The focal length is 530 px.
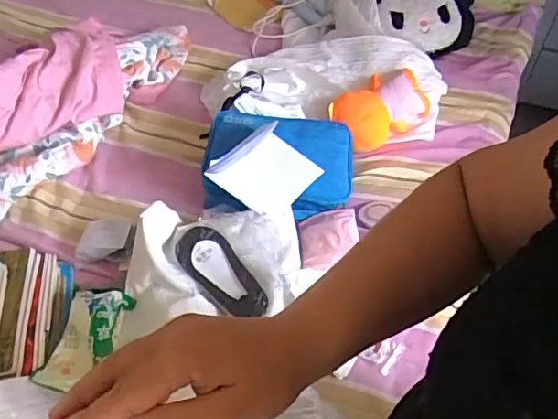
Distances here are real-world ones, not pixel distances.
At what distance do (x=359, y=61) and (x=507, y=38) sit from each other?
41.1 centimetres

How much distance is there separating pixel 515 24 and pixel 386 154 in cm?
55.4

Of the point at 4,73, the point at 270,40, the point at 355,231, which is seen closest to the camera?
the point at 355,231

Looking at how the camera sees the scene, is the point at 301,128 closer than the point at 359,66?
Yes

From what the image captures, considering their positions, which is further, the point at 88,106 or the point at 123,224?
the point at 88,106

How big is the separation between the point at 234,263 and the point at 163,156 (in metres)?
0.333

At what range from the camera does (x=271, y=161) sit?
0.905 m

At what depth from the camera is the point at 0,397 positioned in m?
0.716

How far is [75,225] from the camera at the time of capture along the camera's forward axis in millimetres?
1029

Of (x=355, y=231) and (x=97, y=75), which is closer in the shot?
(x=355, y=231)

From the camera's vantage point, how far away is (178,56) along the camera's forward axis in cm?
127.8

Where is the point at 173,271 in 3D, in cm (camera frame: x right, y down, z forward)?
(-17.7, 10.3, 89.0)

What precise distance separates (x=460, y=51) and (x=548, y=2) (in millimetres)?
403

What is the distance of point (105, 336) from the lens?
0.815 m

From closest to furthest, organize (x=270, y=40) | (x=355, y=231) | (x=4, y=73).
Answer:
(x=355, y=231) < (x=4, y=73) < (x=270, y=40)

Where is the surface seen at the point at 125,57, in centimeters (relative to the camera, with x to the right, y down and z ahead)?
(-33.6, -33.4, 116.4)

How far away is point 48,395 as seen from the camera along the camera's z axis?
2.530ft

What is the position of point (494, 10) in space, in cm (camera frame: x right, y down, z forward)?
(53.8, -49.7, 132.8)

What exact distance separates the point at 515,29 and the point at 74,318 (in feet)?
3.894

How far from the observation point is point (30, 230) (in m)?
1.005

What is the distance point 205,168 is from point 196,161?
0.151 meters

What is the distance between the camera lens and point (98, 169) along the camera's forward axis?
108.0 cm

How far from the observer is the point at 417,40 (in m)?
1.169
